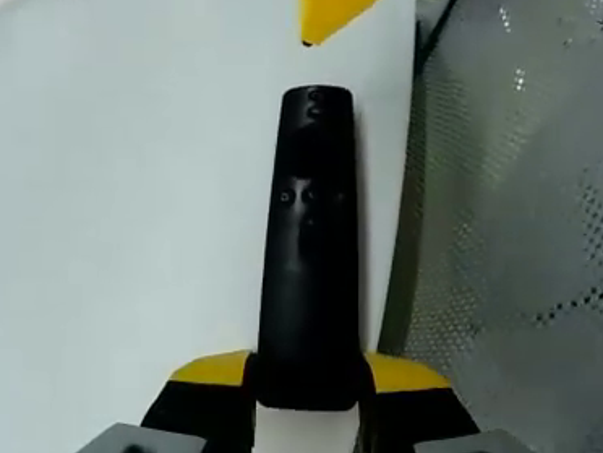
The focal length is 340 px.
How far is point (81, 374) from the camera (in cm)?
11.4
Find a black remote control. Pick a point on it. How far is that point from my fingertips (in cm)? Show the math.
Where the fingertips would meet: pixel (307, 315), depth ≈ 12.4 cm
Black remote control: pixel (307, 364), depth ≈ 10.2 cm
Forward = object depth - fingertip depth = 10.2 - 12.4 = -2.2 cm
Right of the fingertips ≈ 0.0 cm
Down from the fingertips ≈ 0.9 cm
Distance = √(forward² + right² + down²) = √((-2.2)² + 0.0² + 0.9²) = 2.4 cm
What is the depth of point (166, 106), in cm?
19.0
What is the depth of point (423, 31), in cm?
22.3
